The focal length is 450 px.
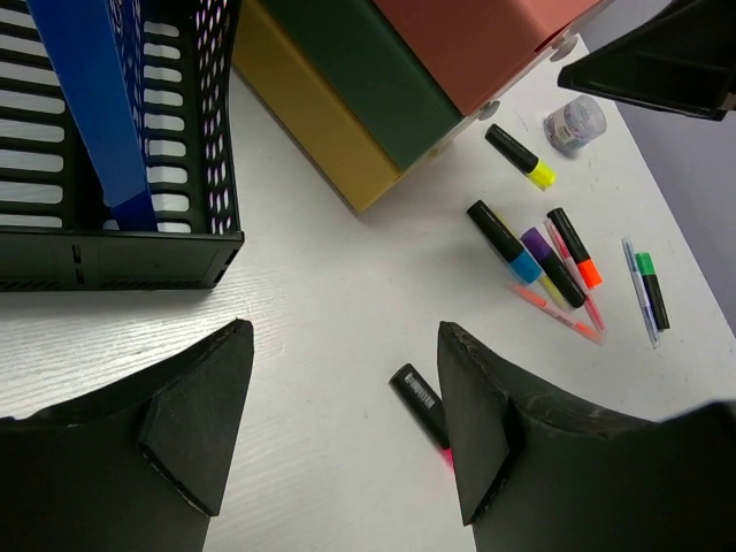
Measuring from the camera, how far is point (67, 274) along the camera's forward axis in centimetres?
26.3

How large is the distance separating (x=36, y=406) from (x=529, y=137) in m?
0.597

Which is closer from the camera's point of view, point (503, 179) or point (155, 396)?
point (155, 396)

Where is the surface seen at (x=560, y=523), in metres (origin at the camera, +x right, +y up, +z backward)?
(0.028, -0.034, -0.063)

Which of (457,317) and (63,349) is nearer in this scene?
(63,349)

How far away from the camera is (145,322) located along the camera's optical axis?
304 millimetres

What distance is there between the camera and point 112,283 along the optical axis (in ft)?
0.946

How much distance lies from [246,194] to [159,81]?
0.116 m

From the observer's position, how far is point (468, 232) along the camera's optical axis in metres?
0.482

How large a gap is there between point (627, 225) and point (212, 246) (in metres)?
0.607

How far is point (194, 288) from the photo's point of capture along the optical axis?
1.061 feet

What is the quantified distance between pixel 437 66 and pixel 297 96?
0.447ft

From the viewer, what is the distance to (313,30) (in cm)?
32.7

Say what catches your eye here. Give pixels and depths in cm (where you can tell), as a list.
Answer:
- small clear roll (573, 121)
- pink highlighter (420, 405): 37.1 cm

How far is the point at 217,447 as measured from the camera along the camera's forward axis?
0.114 meters

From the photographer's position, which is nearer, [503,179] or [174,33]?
[174,33]

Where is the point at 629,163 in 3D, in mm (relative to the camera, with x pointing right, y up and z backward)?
(429, 185, -709)

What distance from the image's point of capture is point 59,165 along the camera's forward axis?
0.307 meters
